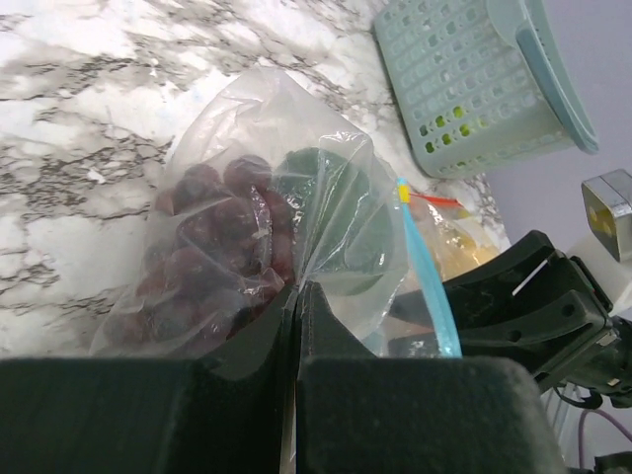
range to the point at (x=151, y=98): 24.0 centimetres
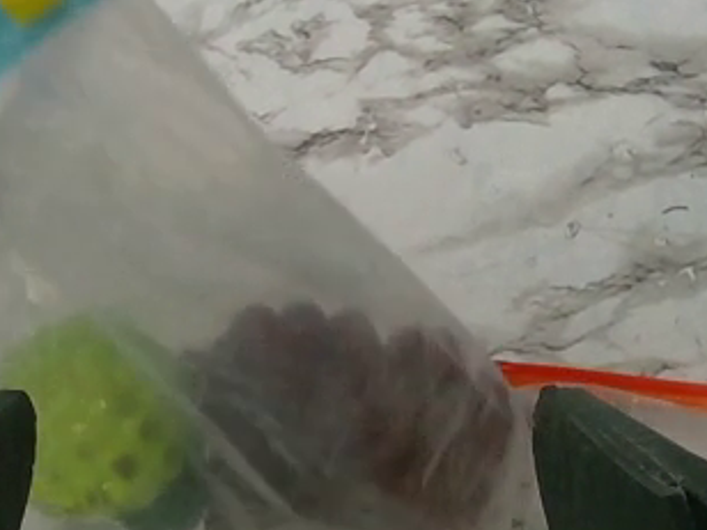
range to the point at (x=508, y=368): 41.8 centimetres
